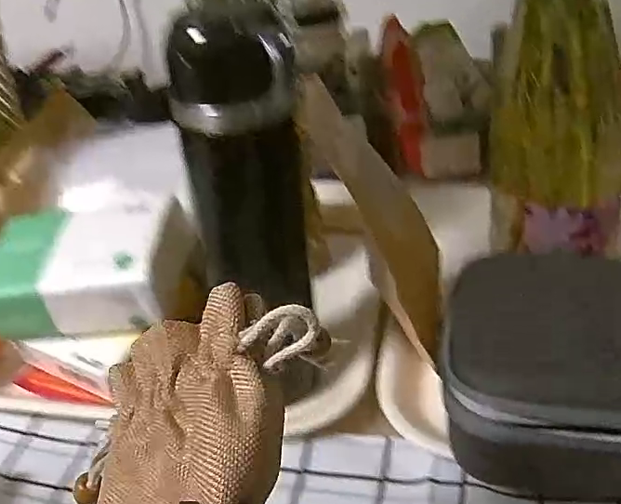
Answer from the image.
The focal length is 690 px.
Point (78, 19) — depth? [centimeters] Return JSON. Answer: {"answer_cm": 107.6}
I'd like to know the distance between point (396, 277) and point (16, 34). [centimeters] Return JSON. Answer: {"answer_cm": 96.8}
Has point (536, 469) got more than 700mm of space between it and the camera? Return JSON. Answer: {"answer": false}
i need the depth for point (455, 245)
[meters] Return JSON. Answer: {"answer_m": 0.571}
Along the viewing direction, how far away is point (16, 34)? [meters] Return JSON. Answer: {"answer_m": 1.096}
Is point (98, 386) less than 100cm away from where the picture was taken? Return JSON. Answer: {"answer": true}
